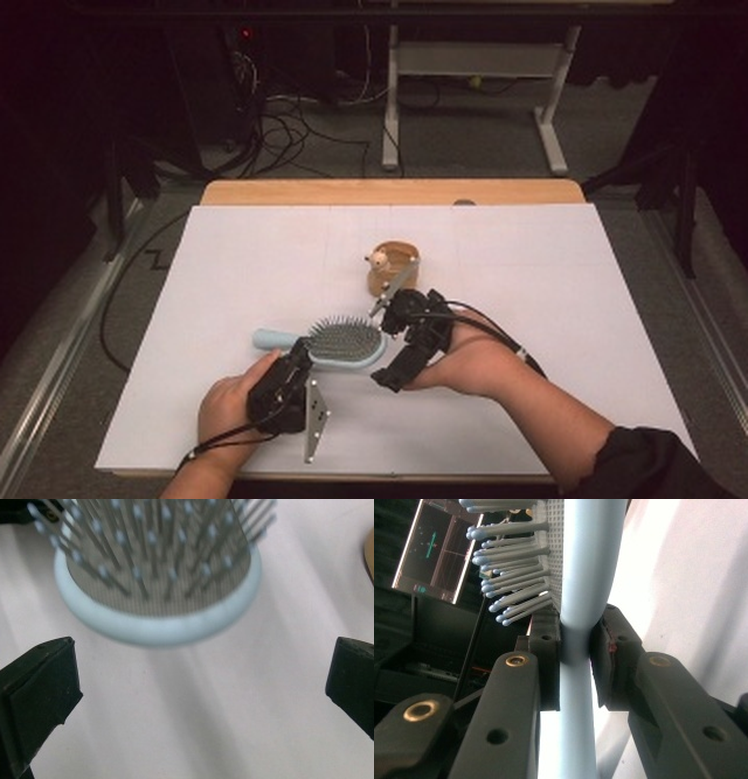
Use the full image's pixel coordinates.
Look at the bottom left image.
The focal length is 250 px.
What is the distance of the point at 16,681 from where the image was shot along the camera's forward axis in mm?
61

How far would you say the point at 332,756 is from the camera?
0.170m

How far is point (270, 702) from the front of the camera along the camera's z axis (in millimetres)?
175

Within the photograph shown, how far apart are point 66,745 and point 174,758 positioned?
7.6 centimetres

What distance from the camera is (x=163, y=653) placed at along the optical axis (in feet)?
0.591

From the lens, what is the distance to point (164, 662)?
0.587 ft

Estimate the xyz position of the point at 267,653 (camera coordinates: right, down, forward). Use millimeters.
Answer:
(56, 10, 179)

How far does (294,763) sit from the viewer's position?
169 millimetres

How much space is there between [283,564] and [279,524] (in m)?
0.032

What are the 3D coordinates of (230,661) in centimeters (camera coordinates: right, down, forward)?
(3.1, 1.6, 17.9)

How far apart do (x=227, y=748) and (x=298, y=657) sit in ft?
0.261

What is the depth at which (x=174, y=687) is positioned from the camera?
0.580 ft

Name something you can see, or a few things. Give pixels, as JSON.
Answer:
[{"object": "brush", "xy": [156, 624]}]

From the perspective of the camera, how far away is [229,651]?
7.07 inches

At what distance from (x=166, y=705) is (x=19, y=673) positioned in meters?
0.121
